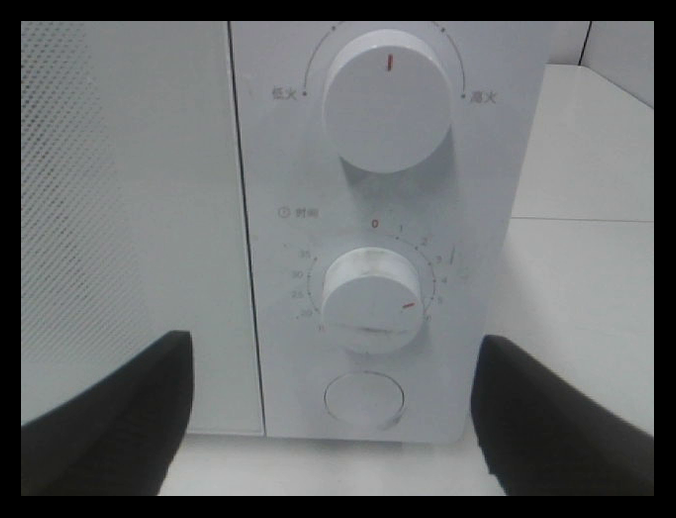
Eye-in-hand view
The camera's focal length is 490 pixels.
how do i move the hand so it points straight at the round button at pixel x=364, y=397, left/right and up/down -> right: 13 mm and down: 71 mm
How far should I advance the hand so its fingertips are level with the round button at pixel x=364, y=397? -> 79 mm
